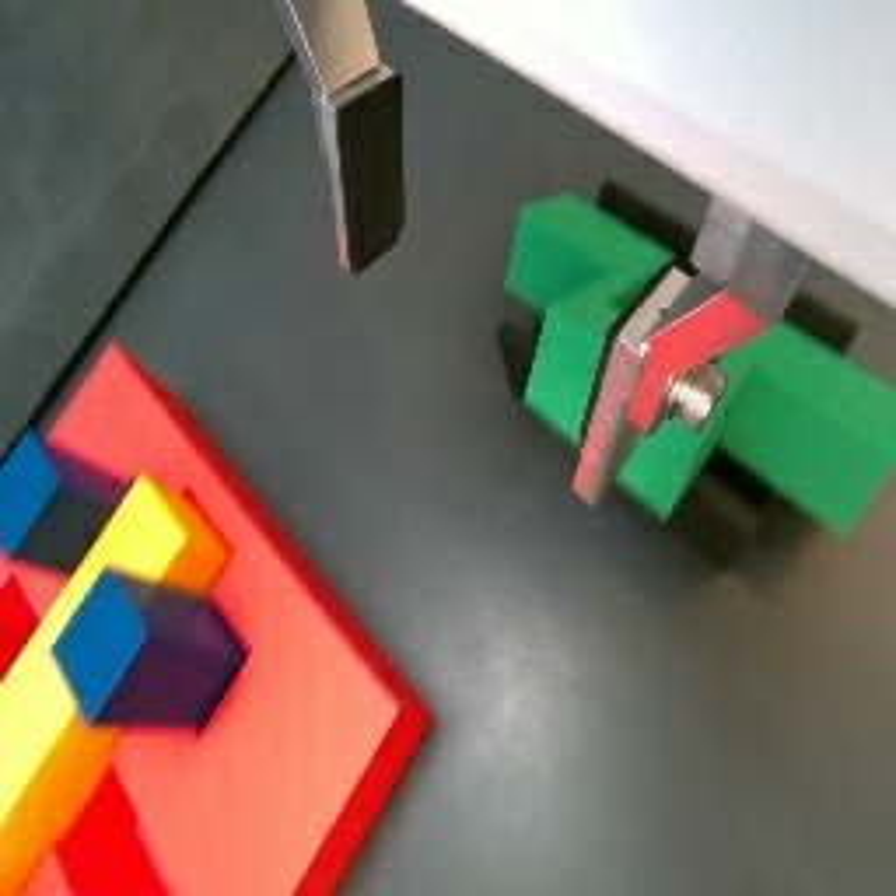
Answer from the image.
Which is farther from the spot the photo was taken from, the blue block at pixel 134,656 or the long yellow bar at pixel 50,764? the long yellow bar
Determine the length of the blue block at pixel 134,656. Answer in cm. 6.3 cm
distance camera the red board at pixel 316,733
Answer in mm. 215 mm
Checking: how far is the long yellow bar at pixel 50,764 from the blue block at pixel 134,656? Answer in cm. 7.7 cm
